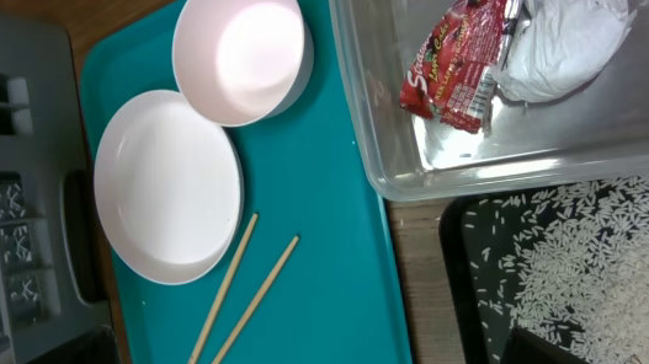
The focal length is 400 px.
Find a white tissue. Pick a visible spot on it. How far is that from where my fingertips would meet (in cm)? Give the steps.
Where the fingertips would meet: pixel (307, 349), depth ≈ 9.5 cm
White tissue: pixel (564, 46), depth ≈ 22.1 cm
Ahead = object depth − fingertip depth = 22.1 − 9.5 = 12.6 cm
Right of the fingertips ≈ 14.4 cm
Down from the fingertips ≈ -12.2 cm
Straight-line distance = √(ahead² + right² + down²) = √(12.6² + 14.4² + (-12.2)²) = 22.7 cm
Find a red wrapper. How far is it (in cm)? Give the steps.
Pixel: (450, 85)
Edges: (427, 39), (498, 59)
Span in pixels = √((498 − 427)² + (59 − 39)²) = 74 px
Physical span ≈ 4.7 cm
Distance = focal length × physical span / span in pixels = 400 × 4.7 / 74 = 25.4 cm
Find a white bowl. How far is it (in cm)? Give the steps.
Pixel: (241, 44)
Edges: (173, 54), (313, 54)
Span in pixels = 313 − 173 = 140 px
Physical span ≈ 11.6 cm
Distance = focal length × physical span / span in pixels = 400 × 11.6 / 140 = 33.1 cm
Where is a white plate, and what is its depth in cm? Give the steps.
Pixel: (168, 181)
Edges: (168, 91), (168, 283)
Span in pixels = 283 − 91 = 192 px
Physical span ≈ 19.1 cm
Distance = focal length × physical span / span in pixels = 400 × 19.1 / 192 = 39.8 cm
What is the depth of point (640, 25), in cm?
23.8
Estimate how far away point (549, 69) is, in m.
0.23
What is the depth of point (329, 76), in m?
0.33
